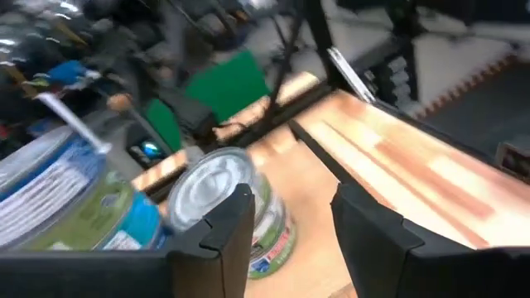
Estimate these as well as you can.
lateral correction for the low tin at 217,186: Left.
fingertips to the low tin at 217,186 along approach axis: 0.109 m.
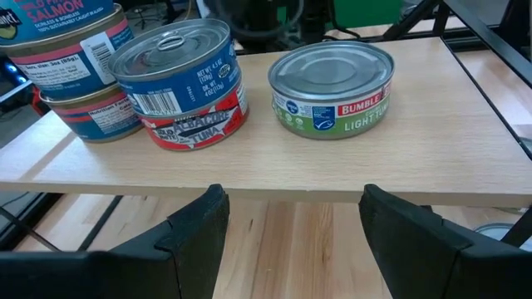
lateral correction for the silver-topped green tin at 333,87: Right.
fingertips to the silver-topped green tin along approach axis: 0.072 m.
